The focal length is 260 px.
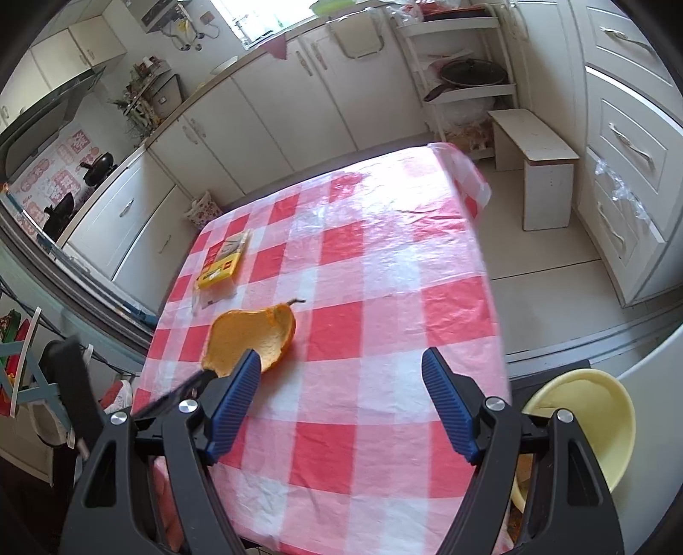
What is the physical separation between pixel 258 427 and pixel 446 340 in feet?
0.600

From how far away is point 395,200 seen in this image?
12.09 inches

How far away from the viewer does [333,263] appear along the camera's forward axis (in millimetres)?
291

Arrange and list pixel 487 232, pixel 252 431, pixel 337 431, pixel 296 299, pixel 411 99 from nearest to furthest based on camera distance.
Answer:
pixel 337 431 < pixel 252 431 < pixel 296 299 < pixel 487 232 < pixel 411 99

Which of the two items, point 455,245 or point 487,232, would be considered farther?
point 487,232

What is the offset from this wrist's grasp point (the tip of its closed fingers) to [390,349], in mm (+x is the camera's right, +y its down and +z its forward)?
(38, 14, 77)

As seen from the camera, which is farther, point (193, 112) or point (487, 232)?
point (193, 112)

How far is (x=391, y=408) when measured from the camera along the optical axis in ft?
0.579

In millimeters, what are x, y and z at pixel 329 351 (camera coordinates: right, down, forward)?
(-11, 58, 230)

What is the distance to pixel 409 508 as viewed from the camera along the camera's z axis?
0.125 metres

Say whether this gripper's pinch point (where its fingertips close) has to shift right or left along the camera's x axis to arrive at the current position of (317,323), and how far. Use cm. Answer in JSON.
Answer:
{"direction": "left", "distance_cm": 2.4}

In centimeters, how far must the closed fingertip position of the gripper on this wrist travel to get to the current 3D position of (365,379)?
8.2

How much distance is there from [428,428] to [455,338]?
7.1 centimetres

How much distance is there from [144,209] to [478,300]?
5.360ft

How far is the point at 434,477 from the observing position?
0.132 m

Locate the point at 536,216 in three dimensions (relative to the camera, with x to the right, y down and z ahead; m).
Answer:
(0.582, -0.209, 0.606)

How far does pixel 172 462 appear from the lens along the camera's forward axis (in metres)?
0.047

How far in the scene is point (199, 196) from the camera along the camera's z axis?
1.458 m

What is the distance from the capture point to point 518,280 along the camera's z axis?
23.68 inches

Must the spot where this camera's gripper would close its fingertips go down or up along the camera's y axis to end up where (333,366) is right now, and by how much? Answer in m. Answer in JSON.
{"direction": "down", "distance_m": 0.032}

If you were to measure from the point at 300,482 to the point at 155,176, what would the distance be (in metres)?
1.736

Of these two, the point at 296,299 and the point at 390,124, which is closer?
the point at 296,299

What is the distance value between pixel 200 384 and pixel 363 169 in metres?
0.361

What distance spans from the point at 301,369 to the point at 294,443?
69mm

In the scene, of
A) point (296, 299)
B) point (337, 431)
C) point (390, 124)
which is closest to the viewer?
point (337, 431)

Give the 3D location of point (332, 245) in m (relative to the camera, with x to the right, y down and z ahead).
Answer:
(-0.011, -0.049, 0.311)

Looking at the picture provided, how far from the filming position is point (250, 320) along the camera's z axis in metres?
0.266
